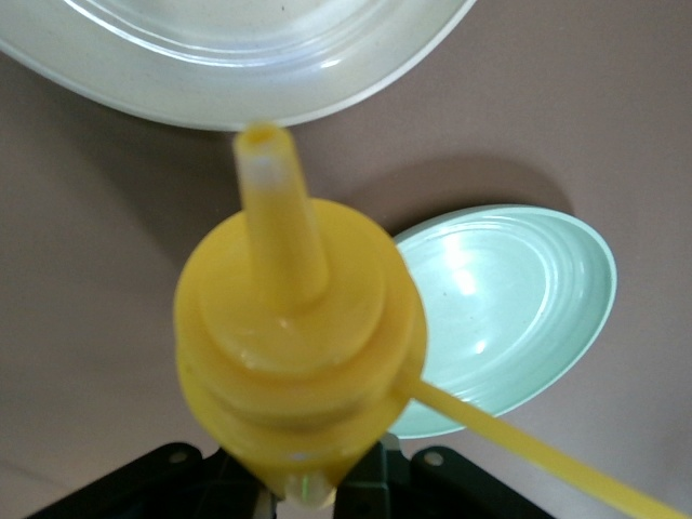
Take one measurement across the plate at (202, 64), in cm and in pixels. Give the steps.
Physical size ≈ 12.5 cm
Edges: (27, 64), (413, 64)
Size in pixels = 413 - 27 = 386 px
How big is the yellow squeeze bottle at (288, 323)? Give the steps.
Physical size ≈ 7.5 cm
Edges: (205, 238), (388, 426)
Size in pixels = √((388 - 205)² + (426 - 238)²) = 262 px
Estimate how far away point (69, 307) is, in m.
0.21
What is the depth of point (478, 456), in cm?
41.4
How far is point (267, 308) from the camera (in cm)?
10.6
